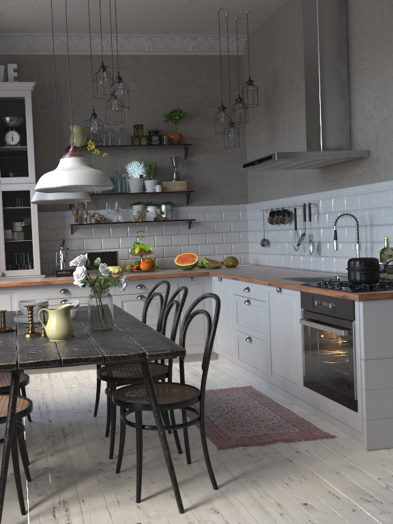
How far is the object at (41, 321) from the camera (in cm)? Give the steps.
Endpoints: (44, 305), (42, 337)
Real span ≈ 16.4 cm
Span in pixels = sqrt((44 - 42)^2 + (337 - 305)^2) = 32 px
Focal length ≈ 600 px
Distance from the camera = focal length * real span / span in pixels = 600 * 16.4 / 32 = 307.5 cm
